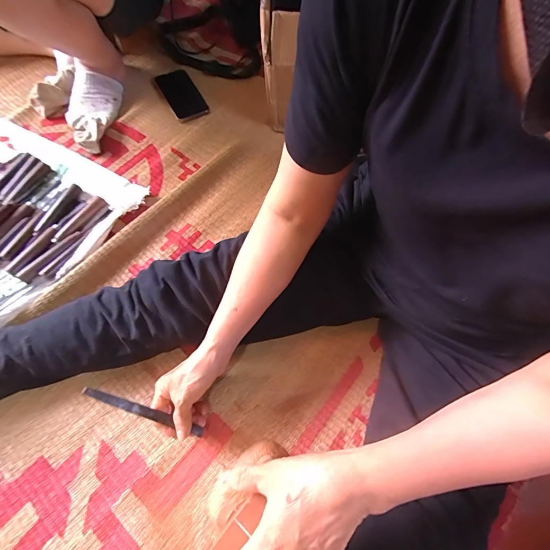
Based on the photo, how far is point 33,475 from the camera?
0.435m

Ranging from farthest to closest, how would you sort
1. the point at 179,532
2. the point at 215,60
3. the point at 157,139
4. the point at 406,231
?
the point at 215,60, the point at 157,139, the point at 179,532, the point at 406,231

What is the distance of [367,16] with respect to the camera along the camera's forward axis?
18.5cm

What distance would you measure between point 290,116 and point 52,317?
1.350ft

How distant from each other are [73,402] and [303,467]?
38.2cm

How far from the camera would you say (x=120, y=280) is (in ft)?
1.830

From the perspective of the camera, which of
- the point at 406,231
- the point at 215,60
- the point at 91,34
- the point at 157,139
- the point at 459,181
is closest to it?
the point at 459,181

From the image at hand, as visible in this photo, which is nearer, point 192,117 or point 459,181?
point 459,181

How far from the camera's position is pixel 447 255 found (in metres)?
0.270

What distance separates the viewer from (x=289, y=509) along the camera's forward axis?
0.256 m

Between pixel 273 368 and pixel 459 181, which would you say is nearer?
pixel 459 181

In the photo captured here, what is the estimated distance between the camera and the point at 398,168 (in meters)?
0.235

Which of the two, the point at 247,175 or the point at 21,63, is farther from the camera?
the point at 21,63

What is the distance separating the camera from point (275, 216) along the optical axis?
15.07 inches

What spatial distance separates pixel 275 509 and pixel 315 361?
0.263 metres

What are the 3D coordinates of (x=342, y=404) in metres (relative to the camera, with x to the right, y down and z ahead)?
(0.103, 0.196, 0.488)

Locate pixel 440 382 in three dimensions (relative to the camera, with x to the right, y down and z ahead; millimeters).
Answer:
(205, 134, 400)

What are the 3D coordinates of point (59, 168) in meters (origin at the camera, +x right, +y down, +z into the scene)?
(-0.427, -0.212, 0.637)

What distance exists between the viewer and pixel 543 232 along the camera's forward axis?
196 millimetres

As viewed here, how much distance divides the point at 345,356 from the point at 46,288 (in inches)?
19.31

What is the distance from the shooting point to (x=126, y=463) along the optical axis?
17.53 inches

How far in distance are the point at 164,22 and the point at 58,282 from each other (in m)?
0.685

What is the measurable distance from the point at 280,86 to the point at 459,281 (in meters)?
0.496
